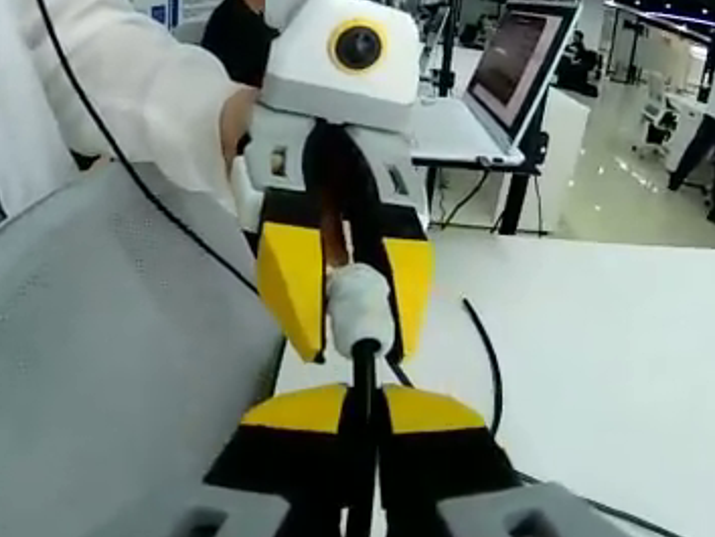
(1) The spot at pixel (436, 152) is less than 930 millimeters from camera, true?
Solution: yes
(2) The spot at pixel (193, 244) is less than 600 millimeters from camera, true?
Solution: yes
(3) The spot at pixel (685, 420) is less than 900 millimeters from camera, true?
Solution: yes
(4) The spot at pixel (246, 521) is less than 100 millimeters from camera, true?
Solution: yes
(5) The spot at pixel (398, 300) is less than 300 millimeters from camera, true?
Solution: yes
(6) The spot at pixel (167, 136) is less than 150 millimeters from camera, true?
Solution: no
